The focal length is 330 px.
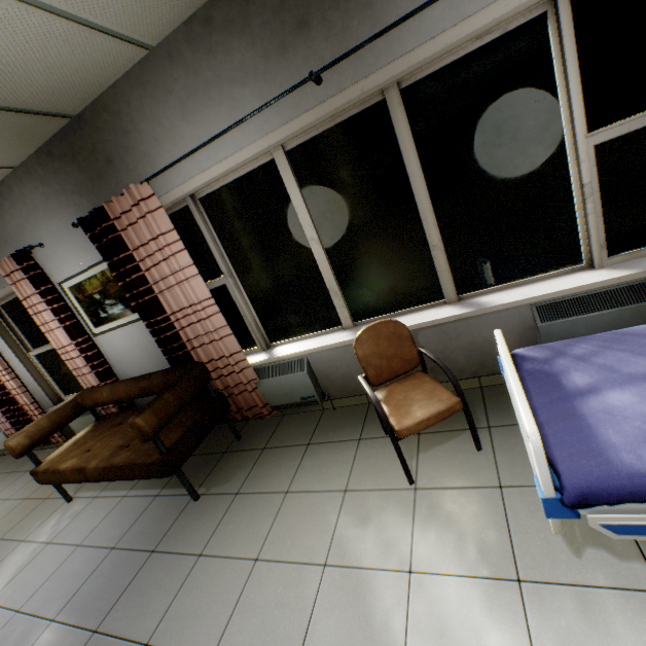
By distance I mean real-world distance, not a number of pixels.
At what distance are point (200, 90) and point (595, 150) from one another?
8.86 feet

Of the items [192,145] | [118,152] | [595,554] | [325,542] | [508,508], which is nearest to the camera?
[595,554]

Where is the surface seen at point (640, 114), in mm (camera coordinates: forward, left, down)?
(1912, -1859, -1219)

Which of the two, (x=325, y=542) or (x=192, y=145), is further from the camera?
(x=192, y=145)

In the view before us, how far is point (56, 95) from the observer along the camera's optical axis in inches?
96.0

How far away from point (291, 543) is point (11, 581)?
108 inches

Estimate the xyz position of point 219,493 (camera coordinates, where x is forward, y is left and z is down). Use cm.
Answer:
(285, 89, 147)

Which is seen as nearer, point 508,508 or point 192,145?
point 508,508

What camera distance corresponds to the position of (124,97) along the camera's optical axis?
263 centimetres

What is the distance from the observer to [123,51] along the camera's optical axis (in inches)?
90.3

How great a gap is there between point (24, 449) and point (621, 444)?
15.9ft

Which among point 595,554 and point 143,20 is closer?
point 595,554

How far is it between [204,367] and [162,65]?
248cm

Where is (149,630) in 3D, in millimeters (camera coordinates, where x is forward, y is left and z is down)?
(1980, 1036, 1838)

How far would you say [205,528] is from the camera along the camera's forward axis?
8.36 feet

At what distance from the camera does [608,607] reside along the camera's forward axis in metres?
1.30

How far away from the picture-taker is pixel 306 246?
2.90 m

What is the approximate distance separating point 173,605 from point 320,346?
2.02 meters

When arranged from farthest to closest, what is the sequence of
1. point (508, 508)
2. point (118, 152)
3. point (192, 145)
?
1. point (118, 152)
2. point (192, 145)
3. point (508, 508)

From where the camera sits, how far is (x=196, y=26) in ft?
7.43

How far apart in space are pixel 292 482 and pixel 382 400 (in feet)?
3.31

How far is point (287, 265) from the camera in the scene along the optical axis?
3.03 meters

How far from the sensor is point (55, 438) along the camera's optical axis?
5075 mm
